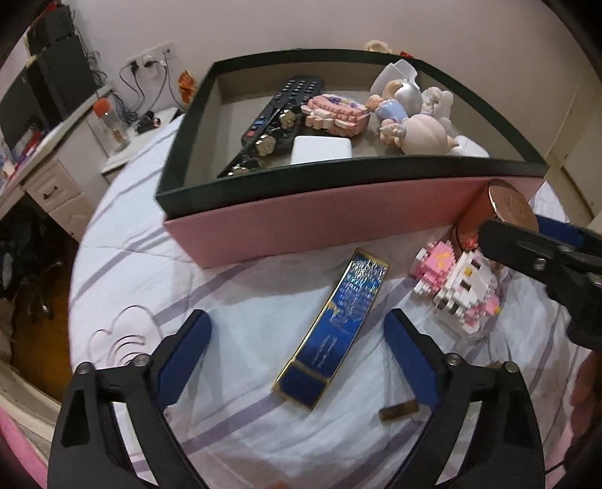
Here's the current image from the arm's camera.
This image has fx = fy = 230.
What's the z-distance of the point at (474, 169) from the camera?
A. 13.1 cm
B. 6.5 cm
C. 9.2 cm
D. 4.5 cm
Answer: C.
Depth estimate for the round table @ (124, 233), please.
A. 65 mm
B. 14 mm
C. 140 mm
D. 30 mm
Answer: C.
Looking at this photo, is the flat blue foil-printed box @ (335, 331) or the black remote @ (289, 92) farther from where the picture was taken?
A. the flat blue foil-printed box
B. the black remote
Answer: B.
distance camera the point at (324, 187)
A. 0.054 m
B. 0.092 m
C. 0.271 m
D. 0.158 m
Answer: B.
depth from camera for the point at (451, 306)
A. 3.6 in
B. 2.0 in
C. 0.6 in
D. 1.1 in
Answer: A.
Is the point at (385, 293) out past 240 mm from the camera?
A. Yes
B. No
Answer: B.
